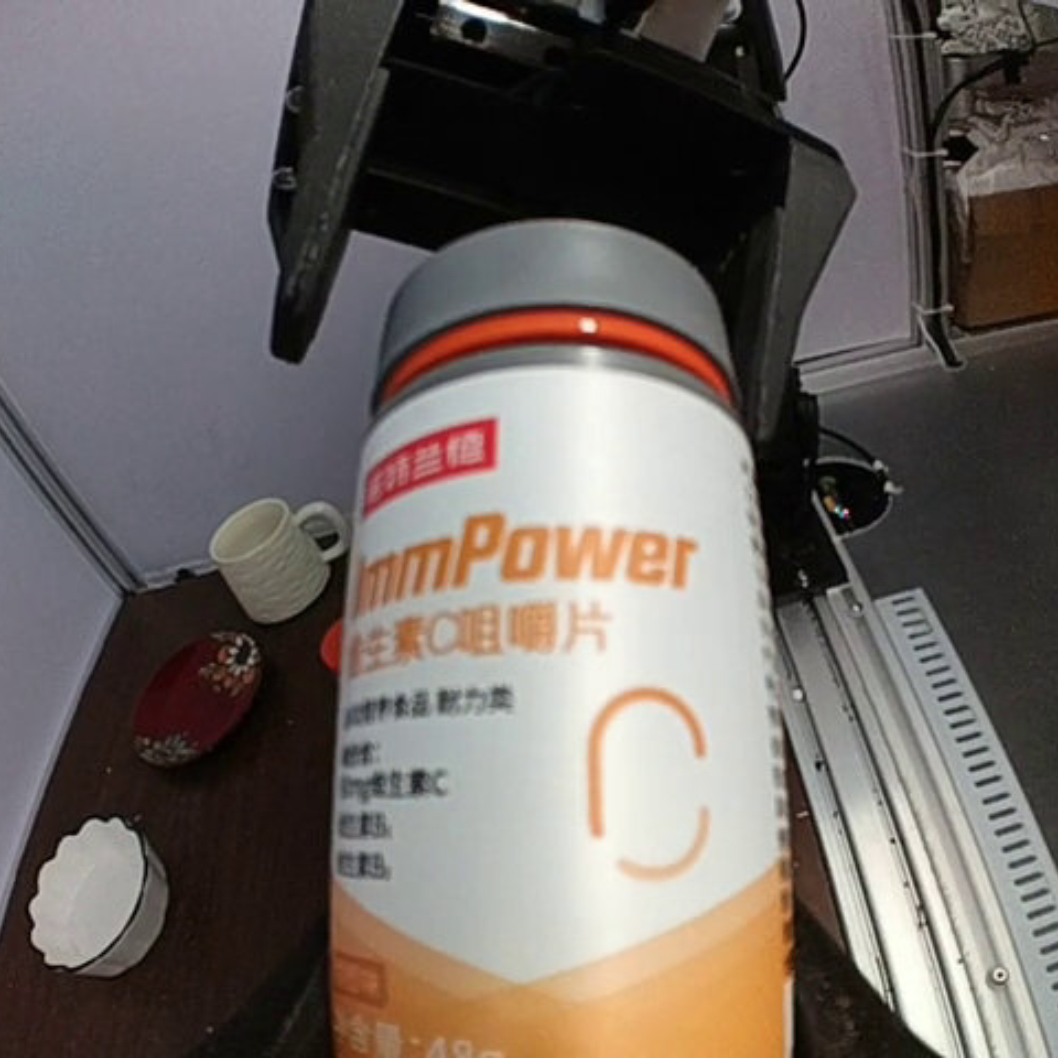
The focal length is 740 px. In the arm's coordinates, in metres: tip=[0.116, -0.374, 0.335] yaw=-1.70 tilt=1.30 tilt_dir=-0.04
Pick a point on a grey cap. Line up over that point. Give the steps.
Grey cap: pixel (532, 263)
Spot straight below the gripper: (563, 937)
Offset right in the picture ≈ 0.018 m, after correcting for the viewing angle (in raw pixels, the point is left of the landing spot)
Offset up in the picture ≈ 0.047 m
Picture right, in the arm's axes = (cos(yaw), sin(yaw)) = (cos(-1.70), sin(-1.70)) = (-0.129, -0.992)
Picture up, in the arm's axes = (-sin(yaw), cos(yaw)) = (0.992, -0.129)
Move = offset right * picture right + offset up * picture up = 0.018 * (-0.129, -0.992) + 0.047 * (0.992, -0.129) = (0.044, -0.024) m
Target = tip + move = (0.116, -0.374) + (0.044, -0.024) = (0.160, -0.398) m
Length of the move = sqrt(0.044^2 + (-0.024)^2) = 0.050 m
Lined up before moving (within 0.02 m)? 0.050 >= 0.02, so no
